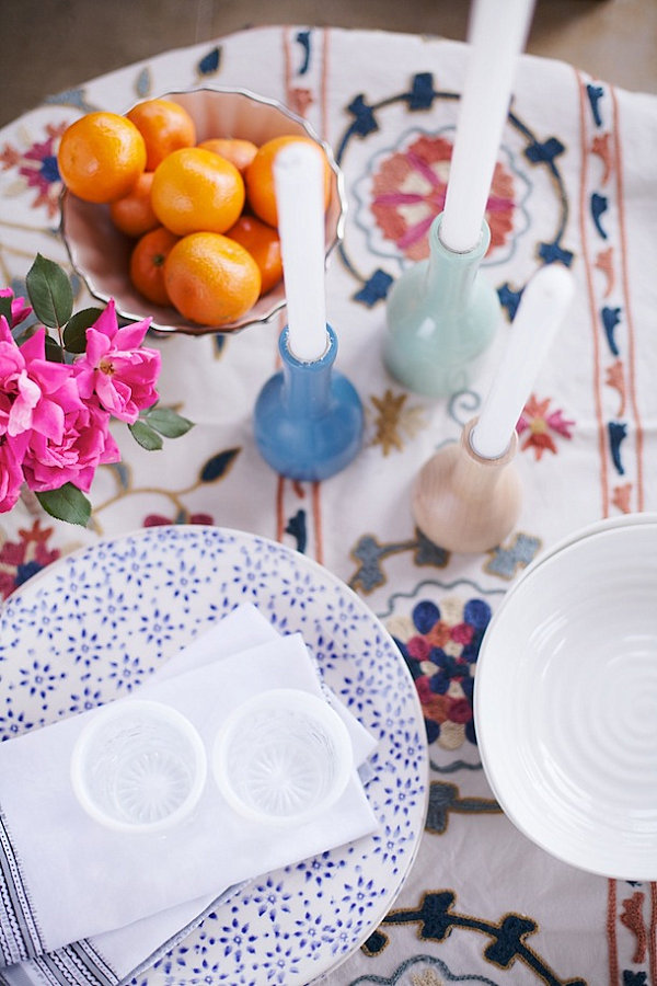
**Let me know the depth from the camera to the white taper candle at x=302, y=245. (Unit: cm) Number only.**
75.7

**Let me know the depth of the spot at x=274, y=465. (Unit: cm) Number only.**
99.6

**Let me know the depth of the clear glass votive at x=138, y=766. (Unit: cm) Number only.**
87.1

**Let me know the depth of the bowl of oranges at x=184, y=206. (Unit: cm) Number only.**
90.9

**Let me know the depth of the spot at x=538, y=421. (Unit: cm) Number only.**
102.1

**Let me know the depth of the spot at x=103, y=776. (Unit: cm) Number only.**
86.6

